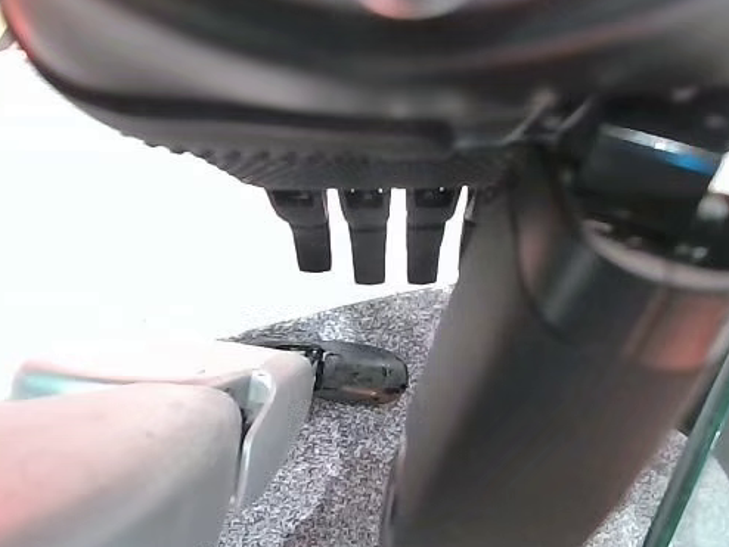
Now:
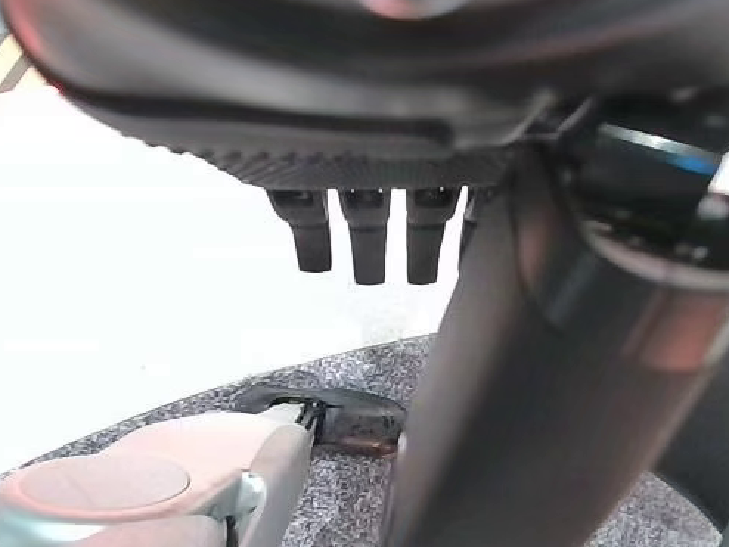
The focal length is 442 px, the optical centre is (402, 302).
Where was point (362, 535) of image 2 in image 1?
[362, 481]
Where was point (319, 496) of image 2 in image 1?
[320, 443]
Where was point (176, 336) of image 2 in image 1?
[176, 290]
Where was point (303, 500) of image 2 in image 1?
[305, 447]
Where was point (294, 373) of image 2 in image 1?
[293, 326]
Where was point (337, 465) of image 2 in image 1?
[337, 413]
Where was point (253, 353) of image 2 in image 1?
[252, 306]
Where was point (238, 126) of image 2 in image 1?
on the gripper
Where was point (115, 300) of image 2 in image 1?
[115, 254]
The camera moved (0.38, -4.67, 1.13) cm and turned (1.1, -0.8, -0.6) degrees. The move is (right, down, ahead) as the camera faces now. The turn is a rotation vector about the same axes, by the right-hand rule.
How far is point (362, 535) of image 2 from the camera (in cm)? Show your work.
Match in image 1: (362, 481)
Lens distortion: small
With the camera's turn undone = (362, 481) rotated by (-1.1, 0.8, 0.6) degrees = (366, 490)
Parallax in y = 490 − 535 = -45 px
Pixels from centre = 490 − 302 = 188 px
Depth = (focal length × move down − pixels from centre × move ahead) ÷ parallax = (442 × (-4.67) − 188 × 1.13) ÷ (-45) = (-2064.14 − 212.44) ÷ (-45) = -2276.58 ÷ (-45) = 50.6 cm
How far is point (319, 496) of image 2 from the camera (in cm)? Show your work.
Match in image 1: (320, 443)
Lens distortion: small
With the camera's turn undone = (320, 443) rotated by (-1.1, 0.8, 0.6) degrees = (324, 451)
Parallax in y = 451 − 496 = -45 px
Pixels from centre = 451 − 302 = 149 px
Depth = (focal length × move down − pixels from centre × move ahead) ÷ parallax = (442 × (-4.67) − 149 × 1.13) ÷ (-45) = (-2064.14 − 168.37) ÷ (-45) = -2232.51 ÷ (-45) = 49.6 cm
